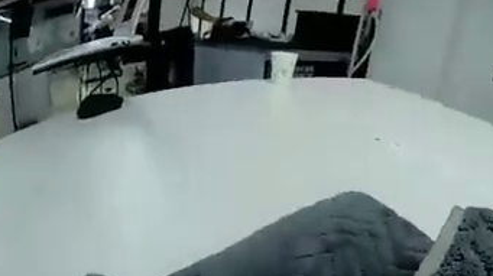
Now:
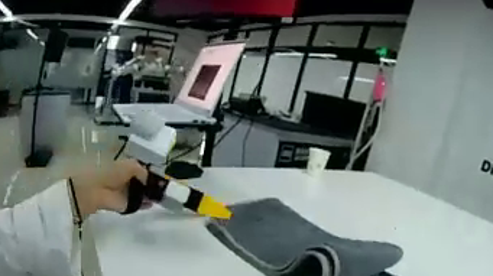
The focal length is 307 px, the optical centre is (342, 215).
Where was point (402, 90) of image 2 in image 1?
out of view
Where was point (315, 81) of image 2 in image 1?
[307, 1]
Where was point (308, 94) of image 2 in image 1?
[299, 13]
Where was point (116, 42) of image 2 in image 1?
[93, 0]
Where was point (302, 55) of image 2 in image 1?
out of view
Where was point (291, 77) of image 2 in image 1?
out of view
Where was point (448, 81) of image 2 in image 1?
out of view
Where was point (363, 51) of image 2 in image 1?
out of view
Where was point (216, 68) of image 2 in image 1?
out of view
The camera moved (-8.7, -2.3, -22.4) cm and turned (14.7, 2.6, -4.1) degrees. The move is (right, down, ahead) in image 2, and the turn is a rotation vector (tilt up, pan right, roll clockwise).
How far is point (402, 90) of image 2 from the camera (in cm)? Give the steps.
In image 1: out of view, so can't triangulate
Depth ≈ 287.4 cm
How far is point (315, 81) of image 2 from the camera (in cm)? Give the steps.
In image 1: (307, 1)
Lens distortion: too large to triangulate
Depth ≈ 438.0 cm
